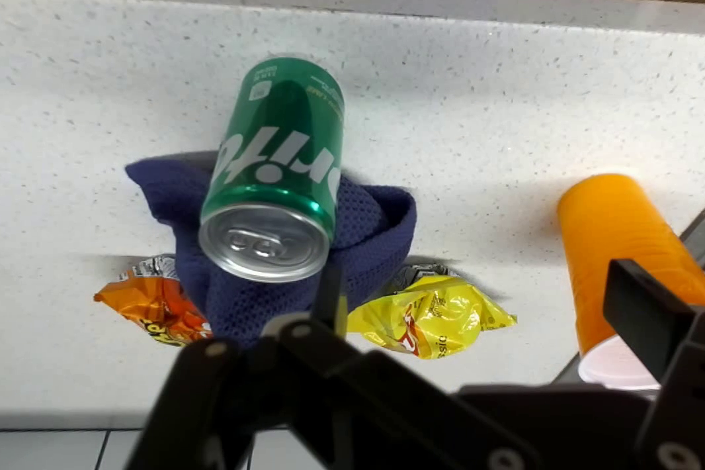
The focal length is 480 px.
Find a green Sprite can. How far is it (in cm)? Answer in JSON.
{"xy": [270, 202], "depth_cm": 18.9}
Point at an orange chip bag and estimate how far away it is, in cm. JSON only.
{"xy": [144, 295], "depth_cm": 36.0}
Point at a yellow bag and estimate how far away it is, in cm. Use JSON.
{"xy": [426, 322], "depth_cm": 41.3}
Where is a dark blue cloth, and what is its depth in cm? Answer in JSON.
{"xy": [238, 302], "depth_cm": 29.6}
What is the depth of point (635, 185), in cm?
32.7
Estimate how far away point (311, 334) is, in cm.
11.5
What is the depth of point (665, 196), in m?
0.350
